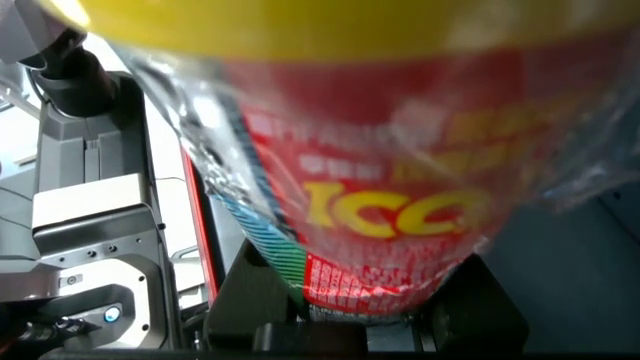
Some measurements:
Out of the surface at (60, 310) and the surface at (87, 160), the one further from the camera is the surface at (87, 160).
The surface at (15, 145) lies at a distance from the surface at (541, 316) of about 1951 mm.
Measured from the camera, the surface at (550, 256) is 237 mm away.
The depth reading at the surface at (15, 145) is 1445 mm.
